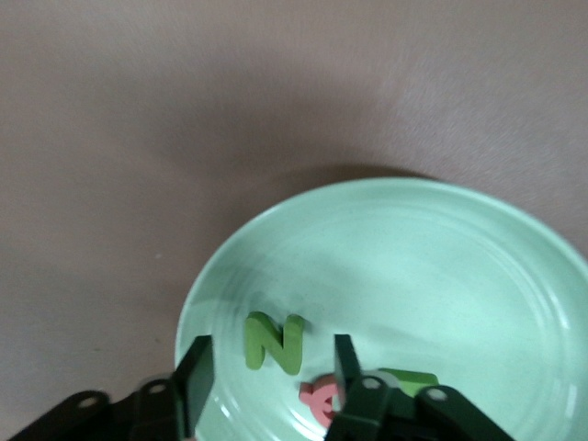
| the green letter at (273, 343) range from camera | 0.181 m |
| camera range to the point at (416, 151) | 0.157 m |
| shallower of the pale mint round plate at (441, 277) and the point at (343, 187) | The point at (343, 187) |
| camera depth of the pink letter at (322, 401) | 0.188 m |
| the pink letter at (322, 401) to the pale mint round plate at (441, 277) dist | 0.091 m |
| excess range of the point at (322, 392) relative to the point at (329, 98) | 0.029 m |
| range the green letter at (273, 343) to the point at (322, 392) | 0.039 m |
